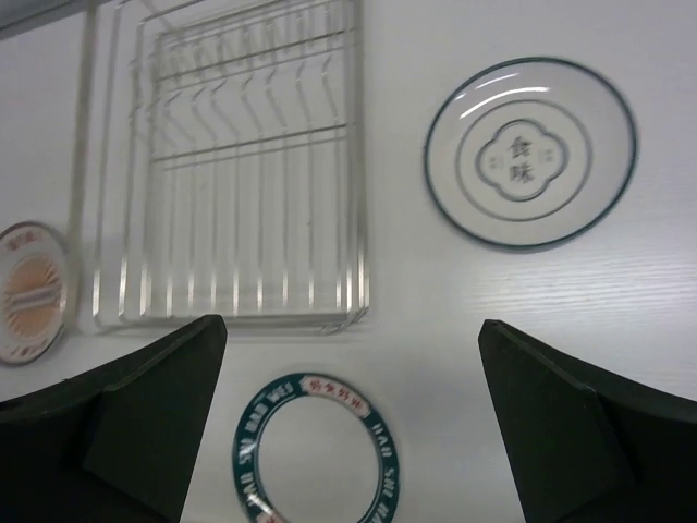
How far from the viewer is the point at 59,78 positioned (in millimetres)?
639

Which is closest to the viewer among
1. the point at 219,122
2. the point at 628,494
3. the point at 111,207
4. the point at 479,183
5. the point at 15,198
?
the point at 628,494

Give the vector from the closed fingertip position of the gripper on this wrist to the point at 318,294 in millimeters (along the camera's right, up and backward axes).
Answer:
(-37, -8, -301)

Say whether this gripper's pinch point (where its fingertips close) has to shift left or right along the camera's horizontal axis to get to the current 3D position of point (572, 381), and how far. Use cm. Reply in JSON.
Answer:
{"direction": "right", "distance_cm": 4.8}

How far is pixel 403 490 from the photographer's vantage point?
0.396 m

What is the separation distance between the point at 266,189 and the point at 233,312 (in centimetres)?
14.4

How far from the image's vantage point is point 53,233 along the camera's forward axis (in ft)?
1.917

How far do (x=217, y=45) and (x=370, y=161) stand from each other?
0.903 ft

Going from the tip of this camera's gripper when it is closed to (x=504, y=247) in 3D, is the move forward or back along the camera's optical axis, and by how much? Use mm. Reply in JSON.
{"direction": "forward", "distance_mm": 245}

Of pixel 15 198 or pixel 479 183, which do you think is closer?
pixel 479 183

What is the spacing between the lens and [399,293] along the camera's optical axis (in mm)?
421

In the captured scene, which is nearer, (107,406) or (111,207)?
(107,406)

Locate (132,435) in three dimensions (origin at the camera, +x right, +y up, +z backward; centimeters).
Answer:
(-4.7, -3.5, -8.9)

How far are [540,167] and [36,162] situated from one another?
0.692 metres

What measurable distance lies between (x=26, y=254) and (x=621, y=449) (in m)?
0.741

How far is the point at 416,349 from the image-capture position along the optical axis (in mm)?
409

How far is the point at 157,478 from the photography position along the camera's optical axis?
100 millimetres

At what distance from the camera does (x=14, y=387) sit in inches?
23.10

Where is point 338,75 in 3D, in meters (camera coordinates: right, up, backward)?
(-0.020, 0.213, -0.477)

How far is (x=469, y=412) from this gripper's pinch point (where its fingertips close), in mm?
281

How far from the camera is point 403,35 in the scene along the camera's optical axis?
45.8cm

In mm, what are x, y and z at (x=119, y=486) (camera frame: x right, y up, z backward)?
(-47, -44, -84)

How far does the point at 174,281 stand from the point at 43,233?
0.777 ft

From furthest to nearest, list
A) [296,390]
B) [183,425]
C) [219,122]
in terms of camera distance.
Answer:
[219,122] > [296,390] > [183,425]

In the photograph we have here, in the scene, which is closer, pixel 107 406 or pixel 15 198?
pixel 107 406

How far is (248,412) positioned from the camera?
0.459 metres

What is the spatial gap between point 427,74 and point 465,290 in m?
0.227
